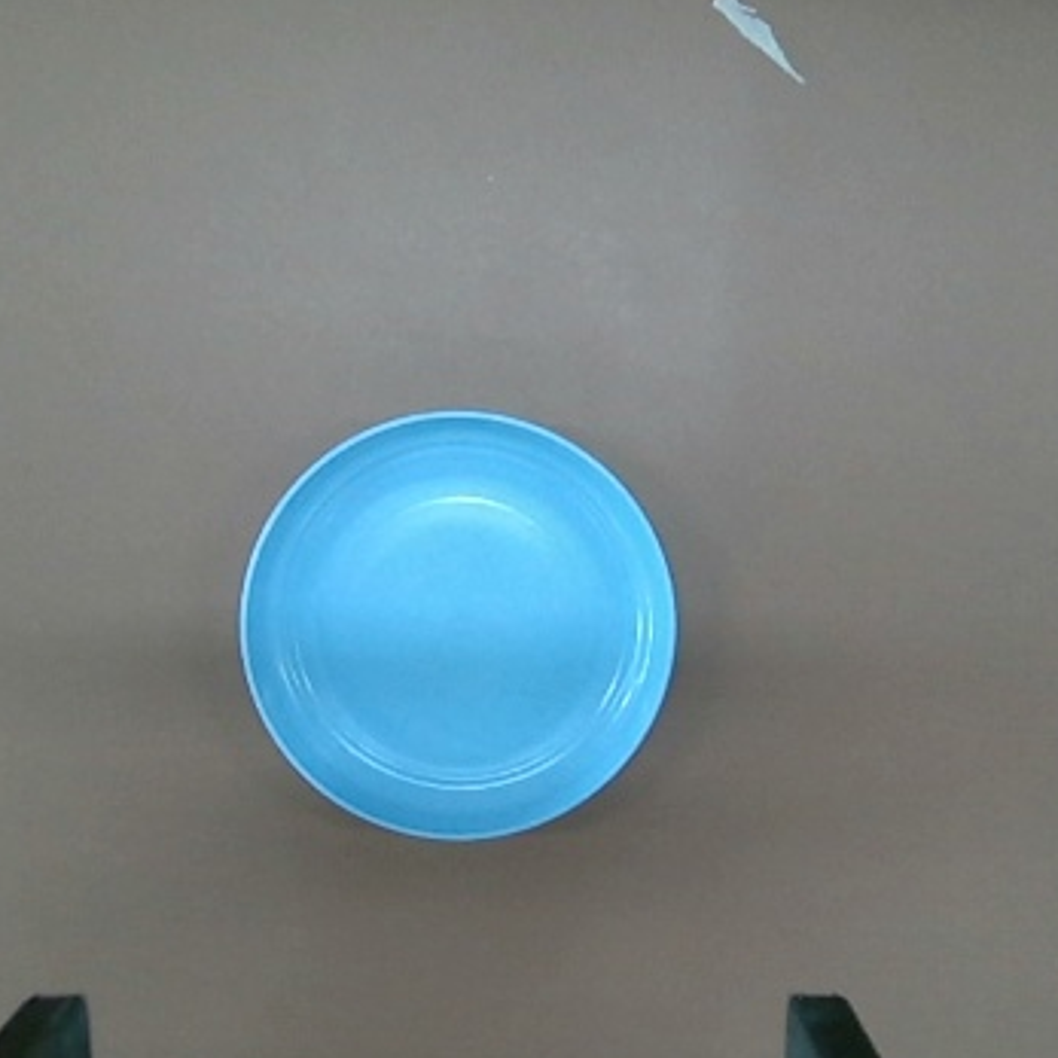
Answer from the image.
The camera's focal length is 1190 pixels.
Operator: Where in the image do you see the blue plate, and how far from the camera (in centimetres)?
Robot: (458, 620), 55.1 centimeters
